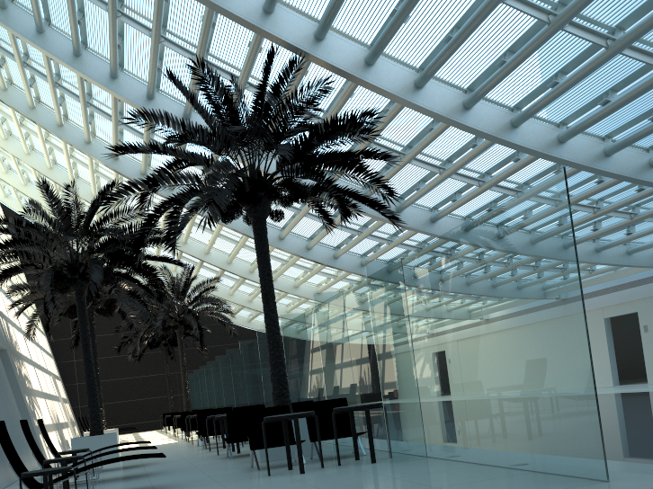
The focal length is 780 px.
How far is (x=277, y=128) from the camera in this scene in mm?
12878

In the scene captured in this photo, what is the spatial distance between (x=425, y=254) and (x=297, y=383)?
6.64m

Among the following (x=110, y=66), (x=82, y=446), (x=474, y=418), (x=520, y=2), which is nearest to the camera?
(x=474, y=418)

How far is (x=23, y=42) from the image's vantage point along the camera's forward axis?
69.7 ft

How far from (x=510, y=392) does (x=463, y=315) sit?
121 centimetres

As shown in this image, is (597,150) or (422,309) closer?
(422,309)

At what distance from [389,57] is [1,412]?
10567 millimetres

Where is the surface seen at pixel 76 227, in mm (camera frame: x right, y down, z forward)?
(-5690, -366, 17895)

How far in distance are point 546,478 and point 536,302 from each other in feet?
5.26

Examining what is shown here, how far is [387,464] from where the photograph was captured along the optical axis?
9712mm

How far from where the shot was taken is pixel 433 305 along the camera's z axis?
31.2 feet

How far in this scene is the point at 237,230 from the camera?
83.5 ft

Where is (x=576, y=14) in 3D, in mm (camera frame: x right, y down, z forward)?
(3379, -3071, 11274)

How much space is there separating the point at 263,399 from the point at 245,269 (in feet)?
36.7

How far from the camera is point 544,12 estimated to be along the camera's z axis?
11.7 metres

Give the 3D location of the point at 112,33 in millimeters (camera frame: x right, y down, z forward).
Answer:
(-4483, -4366, 17093)

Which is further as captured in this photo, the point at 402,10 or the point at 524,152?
the point at 524,152

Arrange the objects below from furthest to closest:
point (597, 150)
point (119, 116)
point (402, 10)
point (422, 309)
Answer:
point (119, 116)
point (597, 150)
point (402, 10)
point (422, 309)

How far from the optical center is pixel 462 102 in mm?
14459

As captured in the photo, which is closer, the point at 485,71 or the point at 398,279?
the point at 398,279

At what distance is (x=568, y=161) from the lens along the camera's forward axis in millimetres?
14803

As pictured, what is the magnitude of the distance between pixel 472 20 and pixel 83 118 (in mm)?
14105

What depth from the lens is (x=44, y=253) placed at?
18509mm
